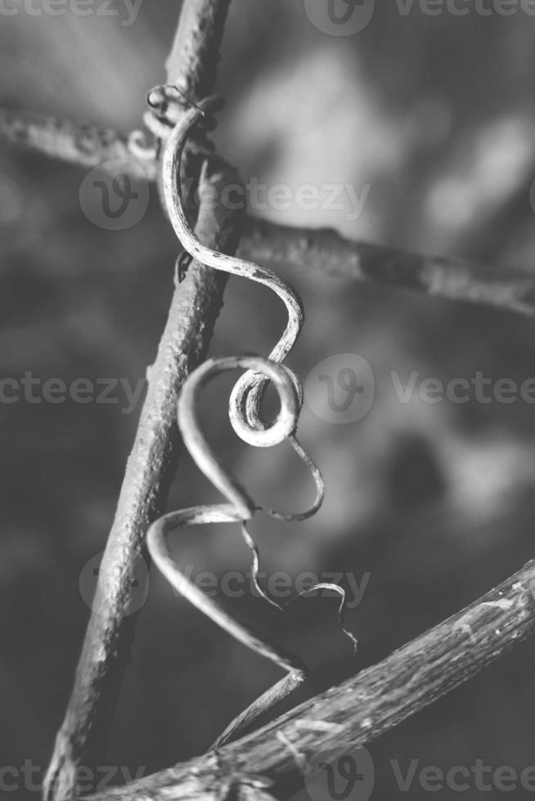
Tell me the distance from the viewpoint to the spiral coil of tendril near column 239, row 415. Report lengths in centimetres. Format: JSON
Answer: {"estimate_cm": 10.7}
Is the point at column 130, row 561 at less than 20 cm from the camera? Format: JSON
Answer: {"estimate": true}
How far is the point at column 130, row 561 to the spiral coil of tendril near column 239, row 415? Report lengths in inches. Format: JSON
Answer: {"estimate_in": 0.8}
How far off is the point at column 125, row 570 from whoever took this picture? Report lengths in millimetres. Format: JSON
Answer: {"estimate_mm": 104}
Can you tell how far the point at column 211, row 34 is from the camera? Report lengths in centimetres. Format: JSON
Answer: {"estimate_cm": 11.6}
